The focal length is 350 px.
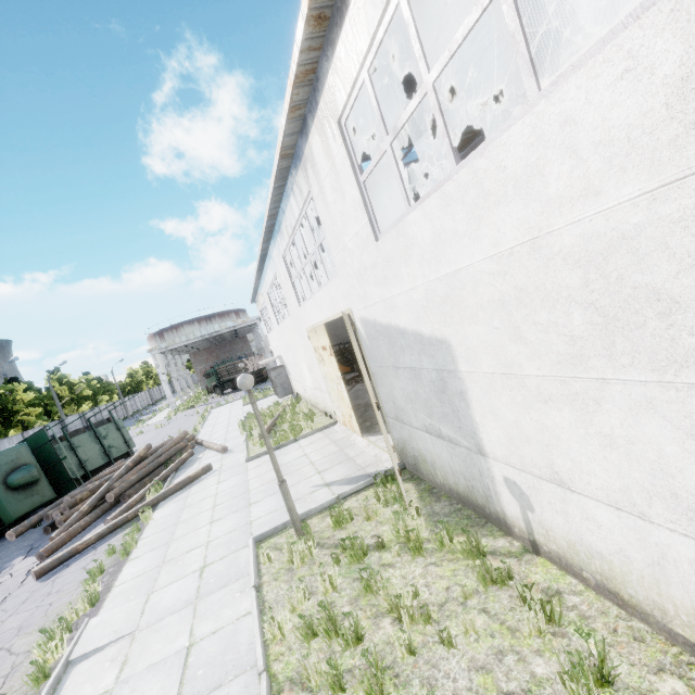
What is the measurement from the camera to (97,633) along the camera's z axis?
598cm

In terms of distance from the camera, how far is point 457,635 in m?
3.95

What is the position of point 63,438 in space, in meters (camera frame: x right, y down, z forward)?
(-15.21, 4.86, 18.61)

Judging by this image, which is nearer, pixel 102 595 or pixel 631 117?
pixel 631 117

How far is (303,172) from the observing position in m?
8.14

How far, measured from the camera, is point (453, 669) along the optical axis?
3.62m

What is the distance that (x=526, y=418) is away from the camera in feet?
13.2

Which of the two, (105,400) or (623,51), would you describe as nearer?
(623,51)

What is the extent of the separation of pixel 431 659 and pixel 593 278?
4214 mm

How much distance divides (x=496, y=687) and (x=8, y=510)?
1791 centimetres

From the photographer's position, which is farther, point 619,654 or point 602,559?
point 602,559

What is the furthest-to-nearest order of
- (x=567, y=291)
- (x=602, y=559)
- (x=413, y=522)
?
1. (x=413, y=522)
2. (x=602, y=559)
3. (x=567, y=291)

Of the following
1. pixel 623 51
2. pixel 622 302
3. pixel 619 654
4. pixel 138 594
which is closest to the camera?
pixel 623 51

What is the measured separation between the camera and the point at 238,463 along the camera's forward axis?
43.7ft

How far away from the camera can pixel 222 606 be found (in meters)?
5.73

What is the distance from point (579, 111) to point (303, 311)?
11212 mm

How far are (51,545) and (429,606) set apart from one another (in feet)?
38.6

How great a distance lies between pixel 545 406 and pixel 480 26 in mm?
7489

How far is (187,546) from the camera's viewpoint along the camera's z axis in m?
8.12

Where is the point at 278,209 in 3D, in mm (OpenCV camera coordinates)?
(-2251, -4520, 11344)

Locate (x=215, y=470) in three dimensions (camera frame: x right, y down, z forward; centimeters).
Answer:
(-506, 473, 1333)

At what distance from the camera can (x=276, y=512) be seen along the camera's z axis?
8.36 m

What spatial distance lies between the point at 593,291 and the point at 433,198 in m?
2.18
